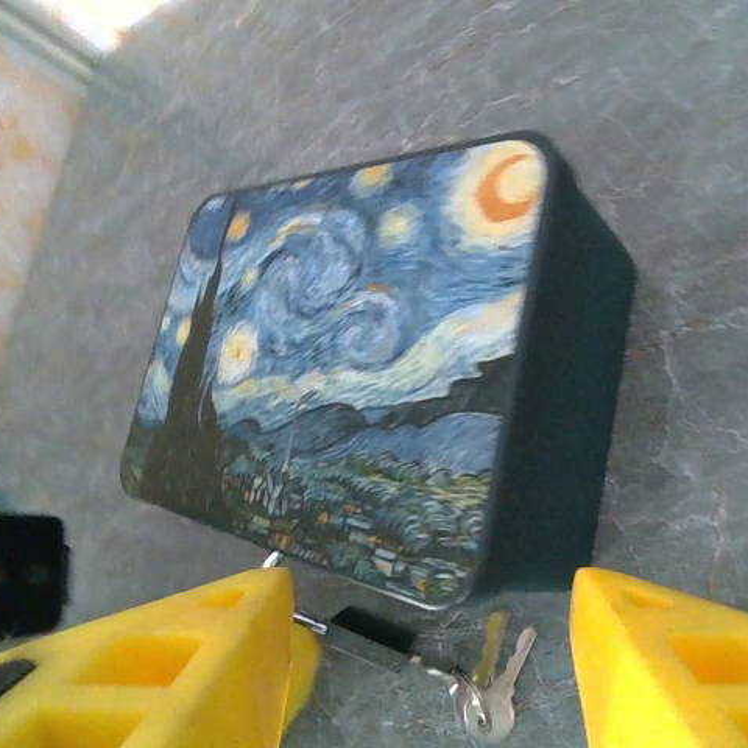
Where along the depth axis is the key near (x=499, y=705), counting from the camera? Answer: 20.5 cm
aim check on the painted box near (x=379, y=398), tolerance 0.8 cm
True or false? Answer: False
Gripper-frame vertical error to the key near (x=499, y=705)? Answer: Down by 11.9 cm
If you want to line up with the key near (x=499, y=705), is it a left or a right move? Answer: Right
